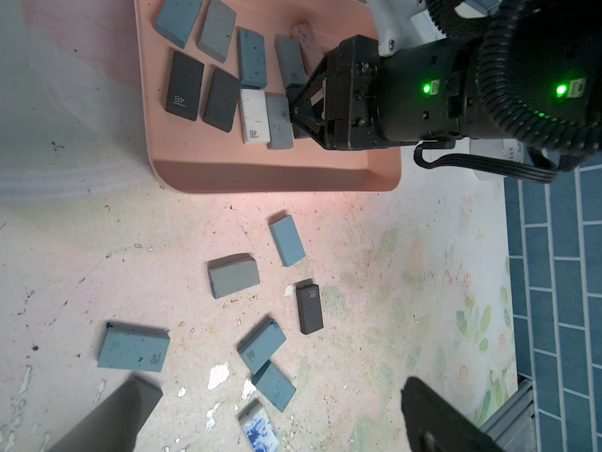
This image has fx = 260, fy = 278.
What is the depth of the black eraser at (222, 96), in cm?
23.2
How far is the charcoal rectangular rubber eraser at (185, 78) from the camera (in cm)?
20.8
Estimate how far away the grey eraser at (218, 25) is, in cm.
24.6
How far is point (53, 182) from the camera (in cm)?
18.3
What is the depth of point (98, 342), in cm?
19.5
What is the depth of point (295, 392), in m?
0.271
